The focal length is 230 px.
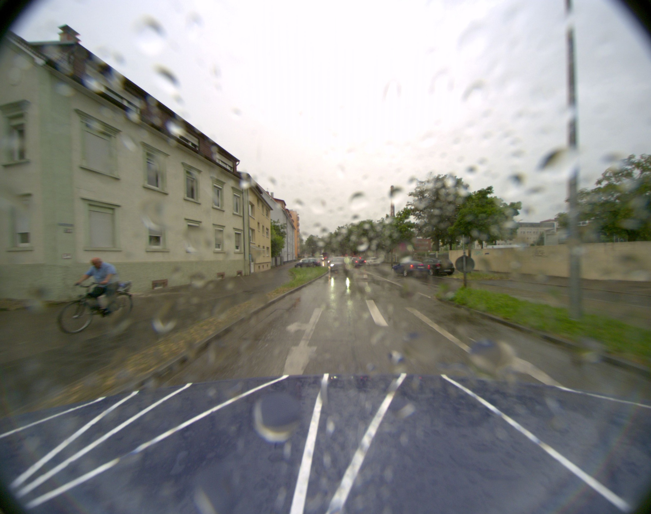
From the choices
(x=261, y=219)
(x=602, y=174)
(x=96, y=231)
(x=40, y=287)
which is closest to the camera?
(x=40, y=287)

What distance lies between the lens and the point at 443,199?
96.0 ft

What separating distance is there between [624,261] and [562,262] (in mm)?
2349

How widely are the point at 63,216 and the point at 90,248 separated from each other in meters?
1.56

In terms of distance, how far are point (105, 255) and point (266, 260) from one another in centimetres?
1960

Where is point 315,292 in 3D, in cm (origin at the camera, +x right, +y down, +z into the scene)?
(-56, 155, 1086)

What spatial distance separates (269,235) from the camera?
108 feet

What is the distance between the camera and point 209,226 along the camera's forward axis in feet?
55.3

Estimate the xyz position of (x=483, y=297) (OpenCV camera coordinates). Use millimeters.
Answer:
(5012, 1200, 7294)

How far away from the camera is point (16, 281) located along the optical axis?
9.02 meters

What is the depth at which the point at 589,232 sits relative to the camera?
12977mm

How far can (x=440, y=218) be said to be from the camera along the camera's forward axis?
3047cm

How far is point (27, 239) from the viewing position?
876 centimetres

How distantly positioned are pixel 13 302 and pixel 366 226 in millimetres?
37890

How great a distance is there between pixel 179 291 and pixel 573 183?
1532 centimetres

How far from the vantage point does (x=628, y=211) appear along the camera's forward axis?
11277 millimetres

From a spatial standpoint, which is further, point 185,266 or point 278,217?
point 278,217

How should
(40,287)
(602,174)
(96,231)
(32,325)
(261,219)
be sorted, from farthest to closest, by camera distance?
(261,219), (602,174), (96,231), (40,287), (32,325)

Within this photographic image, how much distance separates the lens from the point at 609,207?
41.4 feet

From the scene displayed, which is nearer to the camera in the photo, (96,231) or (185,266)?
(96,231)

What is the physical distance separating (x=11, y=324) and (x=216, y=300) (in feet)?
17.3

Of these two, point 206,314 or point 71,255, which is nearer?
point 206,314

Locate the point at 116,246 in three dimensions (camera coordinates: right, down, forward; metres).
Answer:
(-9.85, -0.59, 10.70)
